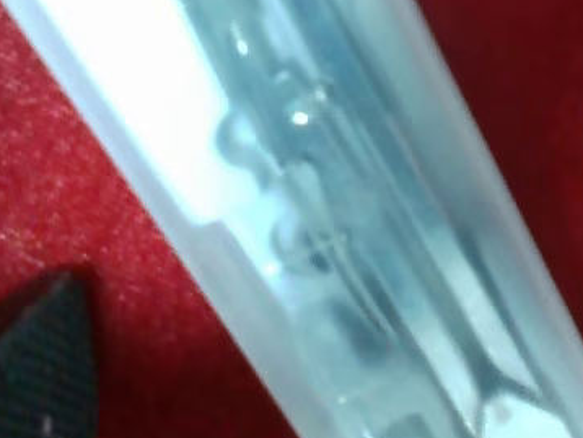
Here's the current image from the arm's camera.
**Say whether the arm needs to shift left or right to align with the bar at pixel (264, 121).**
Left, no doubt.

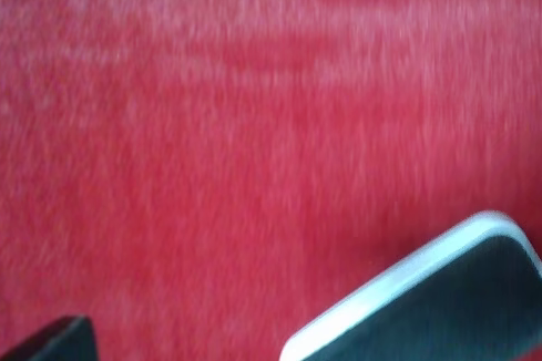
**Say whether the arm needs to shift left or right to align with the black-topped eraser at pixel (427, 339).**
Right, no doubt.

